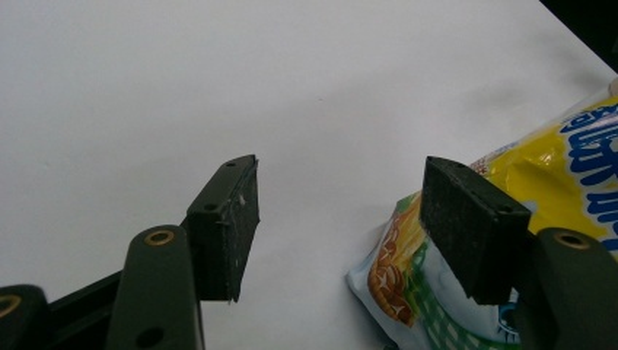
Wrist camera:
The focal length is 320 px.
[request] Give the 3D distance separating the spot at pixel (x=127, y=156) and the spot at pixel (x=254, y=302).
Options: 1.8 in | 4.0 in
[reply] 4.0 in
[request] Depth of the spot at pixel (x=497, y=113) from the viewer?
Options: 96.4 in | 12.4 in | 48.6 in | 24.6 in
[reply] 12.4 in
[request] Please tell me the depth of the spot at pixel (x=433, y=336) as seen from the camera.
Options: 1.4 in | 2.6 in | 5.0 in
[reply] 5.0 in
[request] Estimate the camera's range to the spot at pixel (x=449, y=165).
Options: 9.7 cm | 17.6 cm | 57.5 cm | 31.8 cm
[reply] 9.7 cm
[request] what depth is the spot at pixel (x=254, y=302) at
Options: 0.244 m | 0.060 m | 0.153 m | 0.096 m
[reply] 0.153 m
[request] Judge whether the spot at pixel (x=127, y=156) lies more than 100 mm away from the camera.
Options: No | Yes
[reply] Yes
